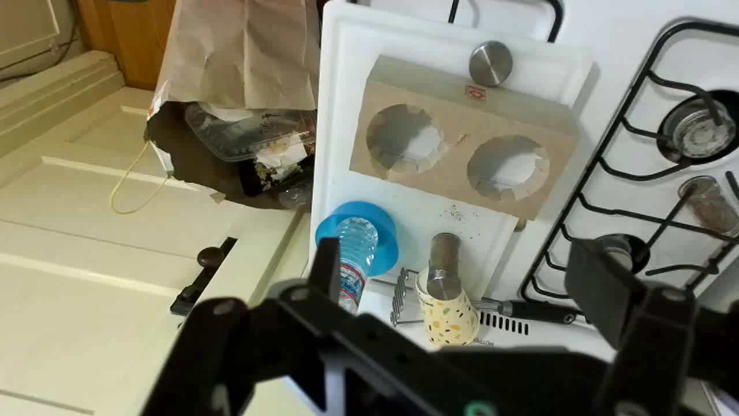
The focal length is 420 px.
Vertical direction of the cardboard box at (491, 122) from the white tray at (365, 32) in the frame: down
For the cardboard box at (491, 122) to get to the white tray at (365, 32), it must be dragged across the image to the left.
